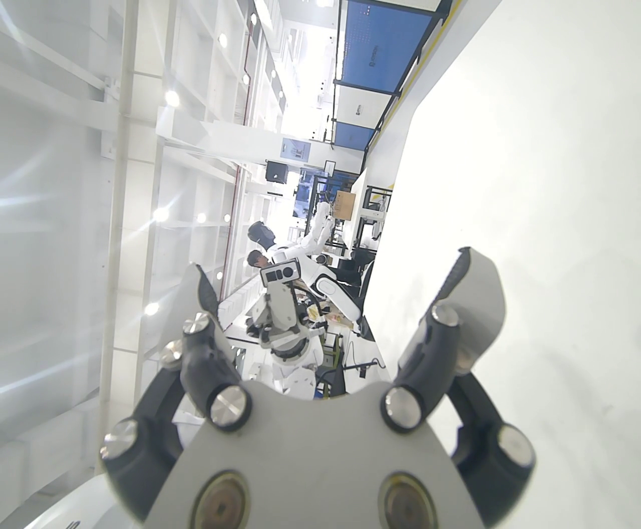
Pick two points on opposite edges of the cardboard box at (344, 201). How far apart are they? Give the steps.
Actual size ≈ 22.6 cm
Opposite edges: (341, 219), (346, 192)
Apparent size = sqrt((346 - 341)^2 + (219 - 192)^2) = 27 px
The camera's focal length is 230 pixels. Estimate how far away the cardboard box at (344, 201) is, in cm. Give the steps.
Depth = focal length * actual size / apparent size = 230 * 22.6 / 27 = 192.5 cm
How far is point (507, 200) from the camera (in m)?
0.22
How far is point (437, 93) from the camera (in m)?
0.45
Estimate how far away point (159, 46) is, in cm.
267.7
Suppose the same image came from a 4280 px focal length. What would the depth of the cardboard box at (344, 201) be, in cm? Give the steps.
Depth = focal length * actual size / apparent size = 4280 * 22.6 / 27 = 3582.5 cm
